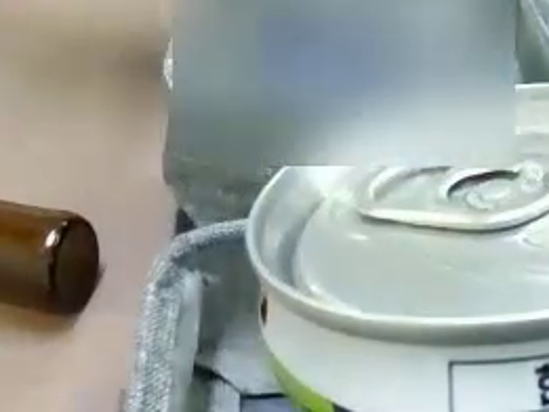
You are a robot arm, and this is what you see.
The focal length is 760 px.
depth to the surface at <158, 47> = 60 cm.
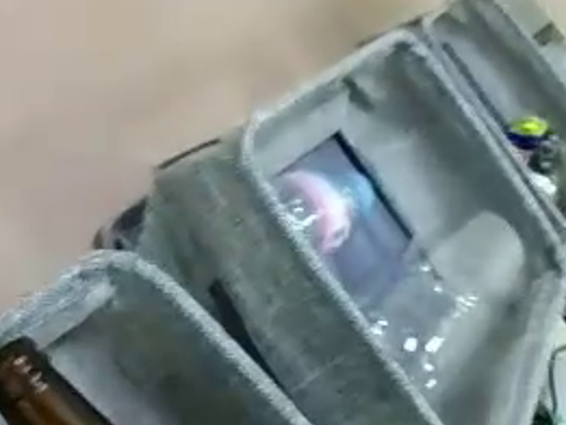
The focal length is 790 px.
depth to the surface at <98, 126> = 46 cm.
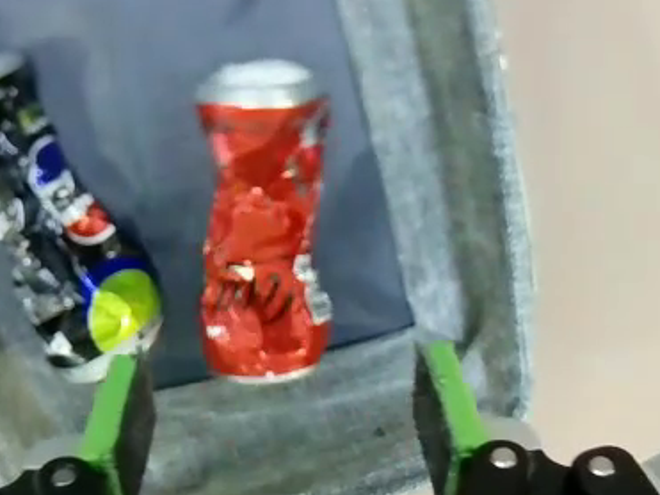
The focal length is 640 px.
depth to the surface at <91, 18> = 24 cm.
